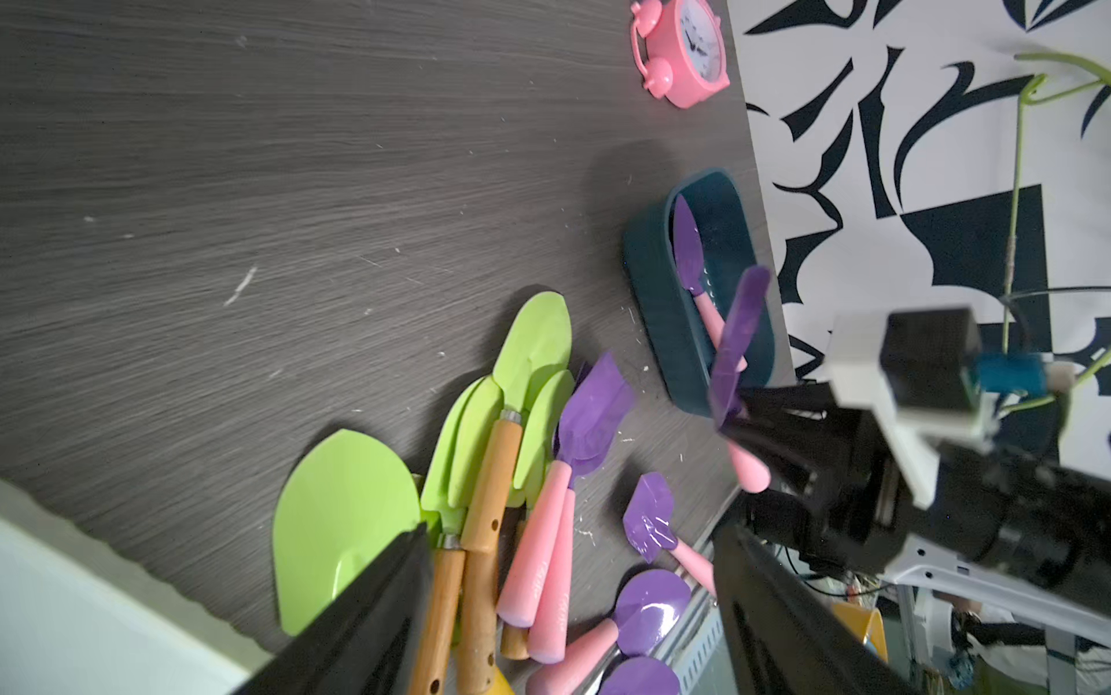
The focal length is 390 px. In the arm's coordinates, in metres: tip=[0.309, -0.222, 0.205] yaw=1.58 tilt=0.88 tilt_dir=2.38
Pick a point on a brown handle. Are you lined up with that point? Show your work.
Brown handle: pixel (495, 474)
Where the gripper would land if lowered vertically: (375, 457)
Error right in the picture ≈ 0.070 m
Error up in the picture ≈ -0.016 m
Picture right, in the arm's axes = (cos(yaw), sin(yaw)) = (cos(1.58), sin(1.58)) = (-0.009, 1.000)
Picture up, in the arm's axes = (-sin(yaw), cos(yaw)) = (-1.000, -0.009)
Move = error right × picture right + error up × picture up = 0.070 × (-0.009, 1.000) + (-0.016) × (-1.000, -0.009) = (0.015, 0.070) m
Goal = tip + move = (0.309, -0.222) + (0.015, 0.070) = (0.324, -0.152) m
Length of the move = √(0.015² + 0.070²) = 0.072 m
Lined up (within 0.02 m)? 0.072 ≥ 0.02, so no
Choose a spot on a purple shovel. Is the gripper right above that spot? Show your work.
Purple shovel: pixel (650, 508)
Where the gripper would land if lowered vertically: (375, 457)
Error right in the picture ≈ 0.249 m
Error up in the picture ≈ -0.072 m
Picture right, in the arm's axes = (cos(yaw), sin(yaw)) = (cos(1.58), sin(1.58)) = (-0.009, 1.000)
Picture up, in the arm's axes = (-sin(yaw), cos(yaw)) = (-1.000, -0.009)
Move = error right × picture right + error up × picture up = 0.249 × (-0.009, 1.000) + (-0.072) × (-1.000, -0.009) = (0.070, 0.250) m
Goal = tip + move = (0.309, -0.222) + (0.070, 0.250) = (0.379, 0.028) m
Length of the move = √(0.070² + 0.250²) = 0.260 m
Lined up (within 0.02 m)? 0.260 ≥ 0.02, so no
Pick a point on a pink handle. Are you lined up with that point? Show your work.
Pink handle: pixel (518, 602)
Where the gripper would land if lowered vertically: (375, 457)
Error right in the picture ≈ 0.078 m
Error up in the picture ≈ -0.086 m
Picture right, in the arm's axes = (cos(yaw), sin(yaw)) = (cos(1.58), sin(1.58)) = (-0.009, 1.000)
Picture up, in the arm's axes = (-sin(yaw), cos(yaw)) = (-1.000, -0.009)
Move = error right × picture right + error up × picture up = 0.078 × (-0.009, 1.000) + (-0.086) × (-1.000, -0.009) = (0.085, 0.079) m
Goal = tip + move = (0.309, -0.222) + (0.085, 0.079) = (0.394, -0.143) m
Length of the move = √(0.085² + 0.079²) = 0.116 m
Lined up (within 0.02 m)? 0.116 ≥ 0.02, so no
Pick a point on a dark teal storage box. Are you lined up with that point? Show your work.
Dark teal storage box: pixel (673, 322)
Where the gripper would land if lowered vertically: (375, 457)
Error right in the picture ≈ 0.251 m
Error up in the picture ≈ 0.094 m
Picture right, in the arm's axes = (cos(yaw), sin(yaw)) = (cos(1.58), sin(1.58)) = (-0.009, 1.000)
Picture up, in the arm's axes = (-sin(yaw), cos(yaw)) = (-1.000, -0.009)
Move = error right × picture right + error up × picture up = 0.251 × (-0.009, 1.000) + 0.094 × (-1.000, -0.009) = (-0.096, 0.250) m
Goal = tip + move = (0.309, -0.222) + (-0.096, 0.250) = (0.213, 0.028) m
Length of the move = √((-0.096)² + 0.250²) = 0.268 m
Lined up (within 0.02 m)? 0.268 ≥ 0.02, so no
